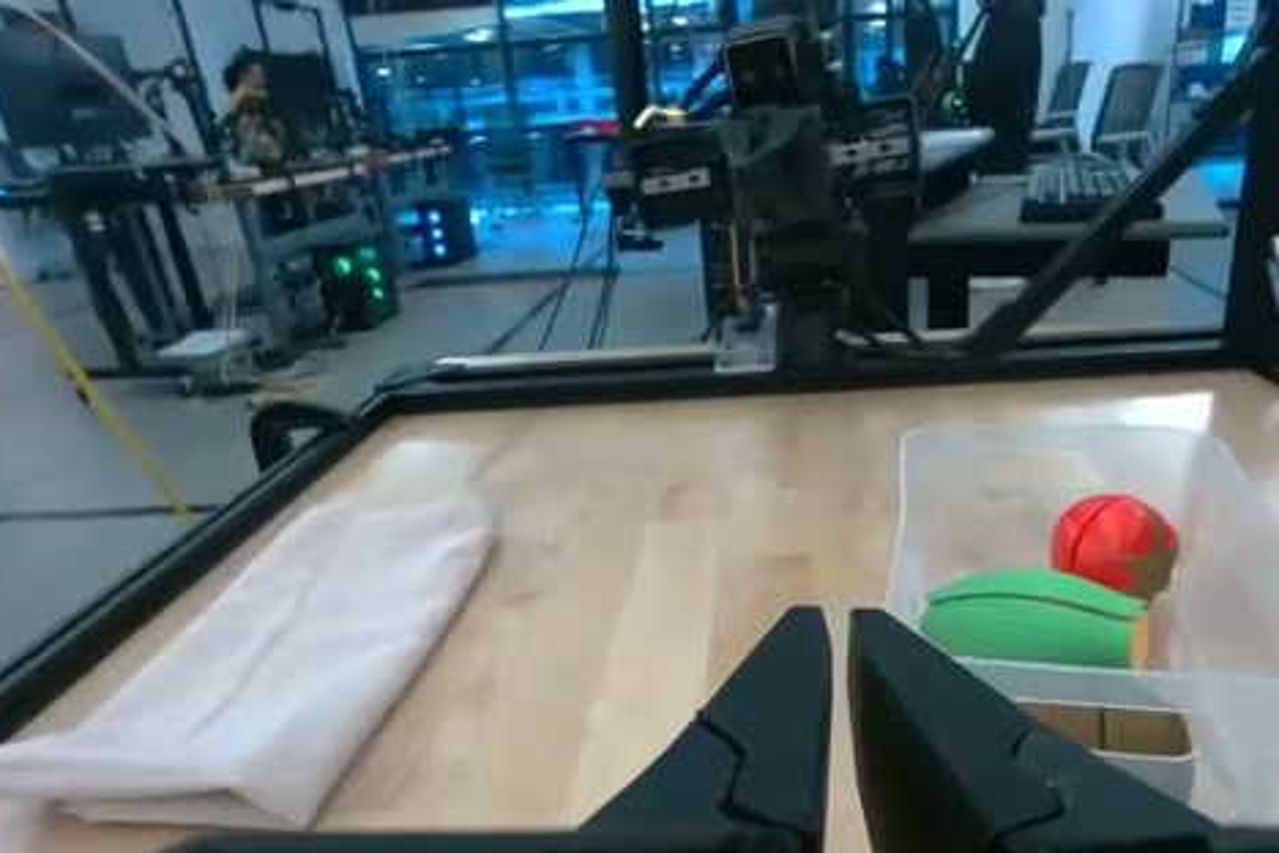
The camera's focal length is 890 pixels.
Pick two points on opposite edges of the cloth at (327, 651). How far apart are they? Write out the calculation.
True size ≈ 21.9 cm
Edge pixels: (100, 819), (492, 531)
Apparent size = sqrt((492 - 100)^2 + (819 - 531)^2) = 486 px
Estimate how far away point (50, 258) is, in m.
4.037
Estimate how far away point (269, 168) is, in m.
3.675
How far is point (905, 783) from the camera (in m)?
0.080
